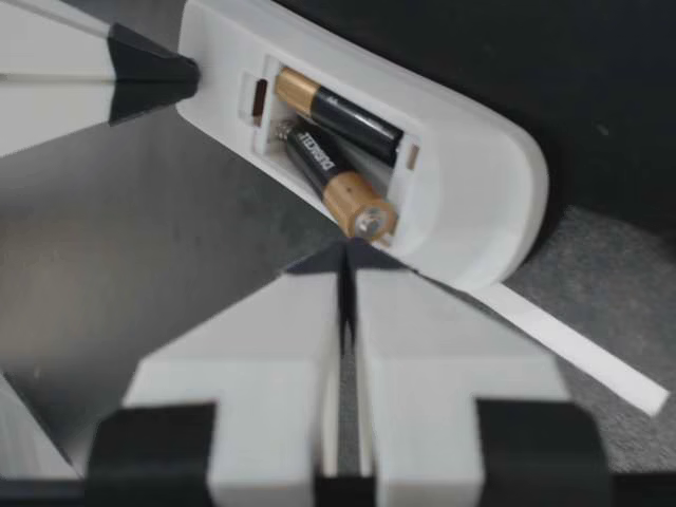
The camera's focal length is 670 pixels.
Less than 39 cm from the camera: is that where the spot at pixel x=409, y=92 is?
yes

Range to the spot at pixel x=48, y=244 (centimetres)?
roughly 42.0 cm

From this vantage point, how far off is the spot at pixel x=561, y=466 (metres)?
roughly 0.056 m

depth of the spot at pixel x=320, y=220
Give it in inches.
roughly 9.4 in

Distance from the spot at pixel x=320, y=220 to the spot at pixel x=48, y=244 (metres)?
roughly 0.252 m

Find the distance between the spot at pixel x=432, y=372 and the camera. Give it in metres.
roughly 0.067 m

